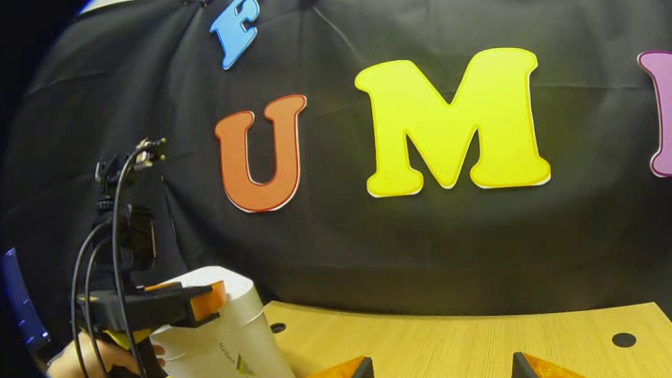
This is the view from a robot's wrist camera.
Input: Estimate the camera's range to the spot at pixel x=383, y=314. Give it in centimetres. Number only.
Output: 68.6
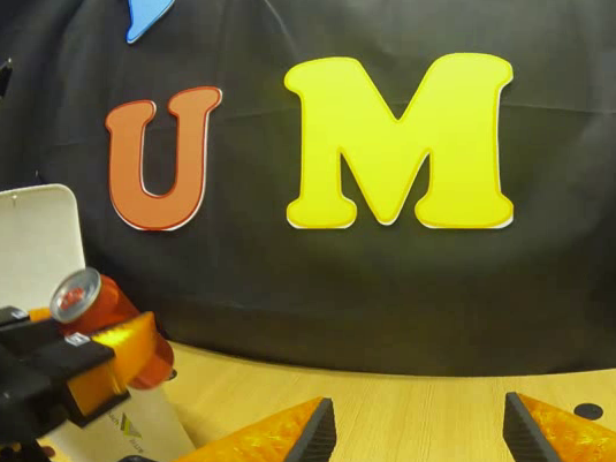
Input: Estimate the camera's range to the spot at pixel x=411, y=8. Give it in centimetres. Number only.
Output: 48.4
